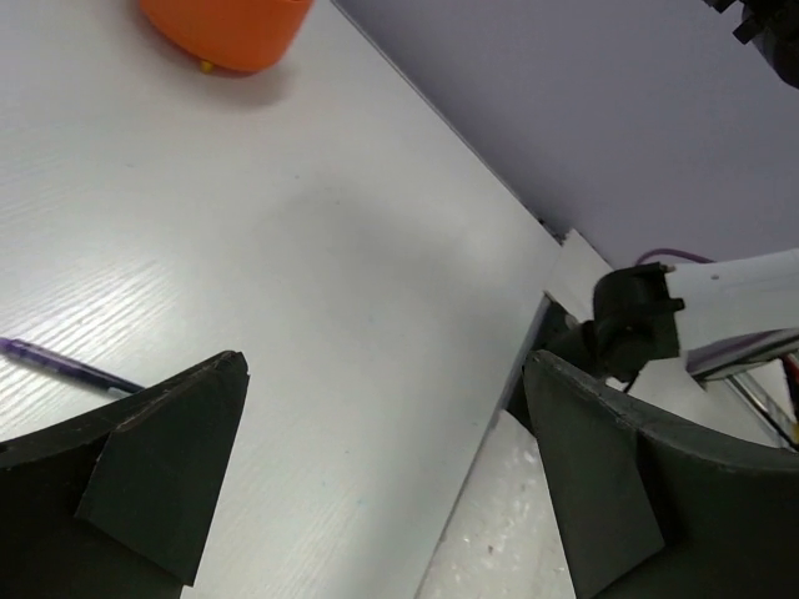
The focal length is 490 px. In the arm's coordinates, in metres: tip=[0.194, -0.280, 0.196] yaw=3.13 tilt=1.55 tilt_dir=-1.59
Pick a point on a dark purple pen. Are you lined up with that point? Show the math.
Dark purple pen: pixel (20, 350)
Going straight down, the gripper lands at: (208, 506)
Offset right in the image ≈ -0.114 m
Offset up in the image ≈ 0.059 m
Image right, in the arm's axes = (cos(yaw), sin(yaw)) = (cos(3.13), sin(3.13)) = (-1.000, 0.012)
Image up, in the arm's axes = (-sin(yaw), cos(yaw)) = (-0.012, -1.000)
Move = offset right * image right + offset up * image up = -0.114 * (-1.000, 0.012) + 0.059 * (-0.012, -1.000) = (0.113, -0.060) m
Goal = tip + move = (0.194, -0.280) + (0.113, -0.060) = (0.307, -0.340) m
Length of the move = sqrt(0.113^2 + (-0.060)^2) = 0.128 m
Lined up (within 0.02 m)? 0.128 >= 0.02, so no
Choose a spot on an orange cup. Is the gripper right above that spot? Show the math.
Orange cup: pixel (245, 36)
Going straight down, the gripper lands at: (208, 506)
Offset right in the image ≈ -0.074 m (as if seen from straight overhead; perspective puts the point's pixel right of the landing spot)
Offset up in the image ≈ 0.361 m
Image right, in the arm's axes = (cos(yaw), sin(yaw)) = (cos(3.13), sin(3.13)) = (-1.000, 0.012)
Image up, in the arm's axes = (-sin(yaw), cos(yaw)) = (-0.012, -1.000)
Move = offset right * image right + offset up * image up = -0.074 * (-1.000, 0.012) + 0.361 * (-0.012, -1.000) = (0.070, -0.362) m
Goal = tip + move = (0.194, -0.280) + (0.070, -0.362) = (0.264, -0.642) m
Length of the move = sqrt(0.070^2 + (-0.362)^2) = 0.369 m
Lined up (within 0.02 m)? 0.369 >= 0.02, so no
